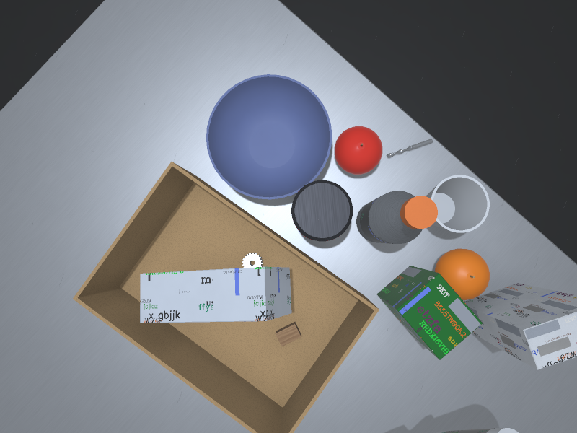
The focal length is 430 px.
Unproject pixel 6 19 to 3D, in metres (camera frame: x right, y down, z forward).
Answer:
(-0.900, -0.629, 1.372)

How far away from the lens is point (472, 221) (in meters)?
0.550

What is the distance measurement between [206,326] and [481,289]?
378 millimetres

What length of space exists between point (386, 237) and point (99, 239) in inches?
16.43

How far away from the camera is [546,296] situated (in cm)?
50.8

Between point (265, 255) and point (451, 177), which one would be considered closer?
point (451, 177)

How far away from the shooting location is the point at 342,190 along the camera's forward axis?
516mm

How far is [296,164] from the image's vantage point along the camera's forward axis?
0.622m

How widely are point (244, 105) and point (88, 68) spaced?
248 mm

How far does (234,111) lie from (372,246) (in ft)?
0.904

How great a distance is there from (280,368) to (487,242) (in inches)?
13.60

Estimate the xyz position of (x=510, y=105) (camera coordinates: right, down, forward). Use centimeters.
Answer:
(67.3, -33.8, 130.5)

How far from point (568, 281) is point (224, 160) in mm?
514

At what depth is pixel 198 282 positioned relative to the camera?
50.6 centimetres

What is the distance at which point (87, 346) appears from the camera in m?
0.626

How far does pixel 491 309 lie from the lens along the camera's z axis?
532mm

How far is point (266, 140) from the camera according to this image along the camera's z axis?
628 mm

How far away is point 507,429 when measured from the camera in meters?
0.462

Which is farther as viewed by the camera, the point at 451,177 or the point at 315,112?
the point at 315,112

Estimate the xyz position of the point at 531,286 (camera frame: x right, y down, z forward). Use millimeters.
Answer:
(321, 93, 569)
